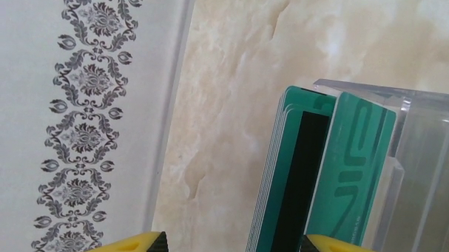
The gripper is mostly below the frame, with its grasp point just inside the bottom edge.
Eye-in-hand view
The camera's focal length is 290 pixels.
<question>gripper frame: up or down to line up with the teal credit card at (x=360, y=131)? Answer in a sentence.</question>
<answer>To aim directly at the teal credit card at (x=360, y=131), the end effector must shift, in its own frame, up.</answer>
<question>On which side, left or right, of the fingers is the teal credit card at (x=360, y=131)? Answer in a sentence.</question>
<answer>From the hand's current position, the teal credit card at (x=360, y=131) is to the right.</answer>
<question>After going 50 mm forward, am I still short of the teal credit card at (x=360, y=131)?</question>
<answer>no</answer>
